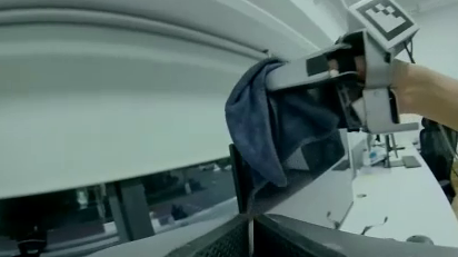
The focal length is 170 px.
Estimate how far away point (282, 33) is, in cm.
91.5
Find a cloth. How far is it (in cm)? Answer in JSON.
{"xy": [268, 125], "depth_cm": 18.2}
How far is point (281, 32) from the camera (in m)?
0.905
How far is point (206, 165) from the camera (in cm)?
75.6
